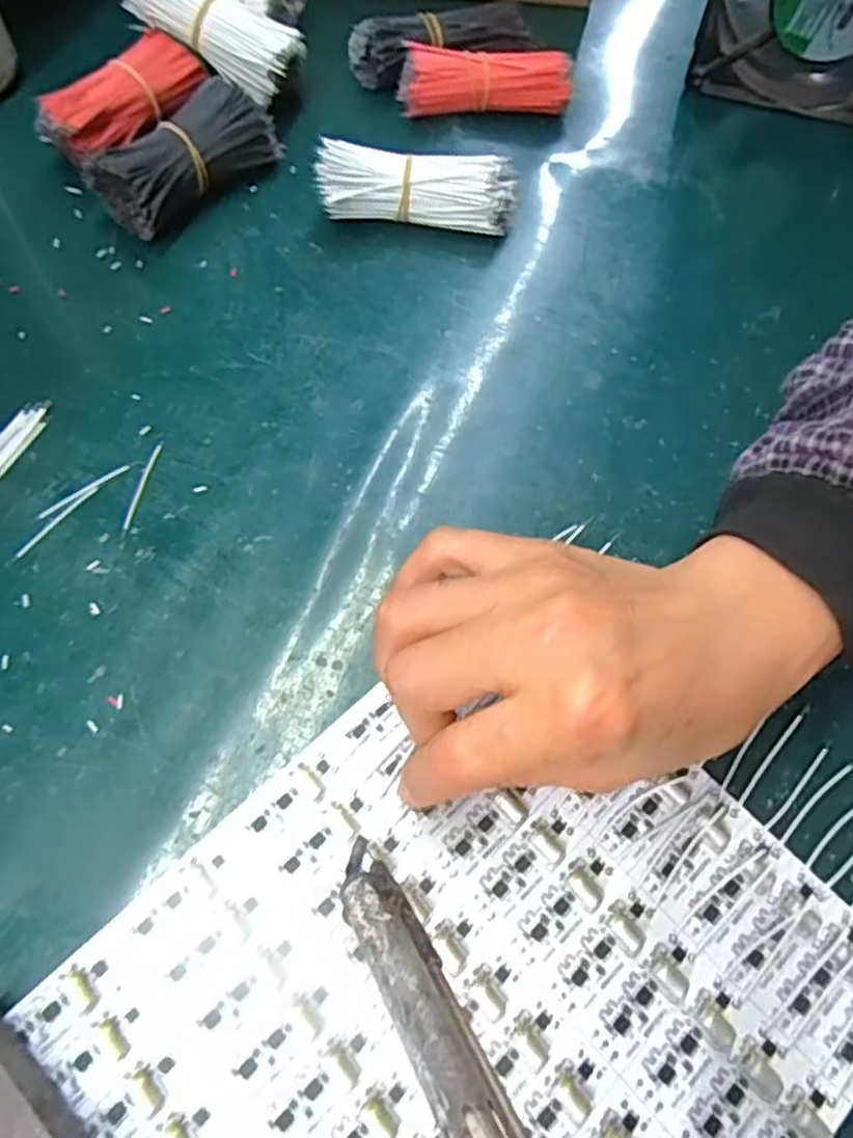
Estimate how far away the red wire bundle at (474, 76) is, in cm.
39.9
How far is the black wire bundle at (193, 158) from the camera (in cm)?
36.4
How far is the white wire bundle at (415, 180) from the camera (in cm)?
36.6
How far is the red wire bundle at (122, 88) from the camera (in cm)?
38.1
